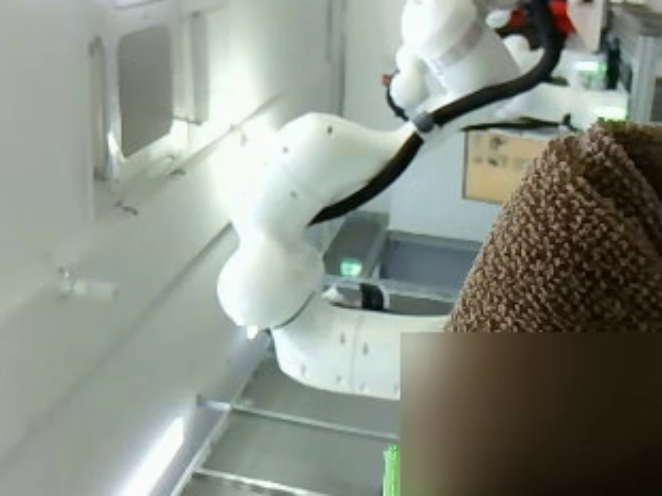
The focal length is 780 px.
<question>So how far away from us is the surface at (216,382) in this picture? Roughly is fine. Don't use digits.</question>
<answer>Four hundred twenty-eight centimetres</answer>
<question>So how far away from us is the surface at (345,467) in this picture? Roughly is fine. Don't use digits.</question>
<answer>Four hundred four centimetres</answer>
<question>So how far away from us is the surface at (5,309) in this picture? Roughly is fine. Don't use digits.</question>
<answer>Two hundred forty centimetres</answer>
<question>So how far away from us is the surface at (73,71) in this picture? Roughly is fine. Don't use digits.</question>
<answer>Two hundred sixty-two centimetres</answer>
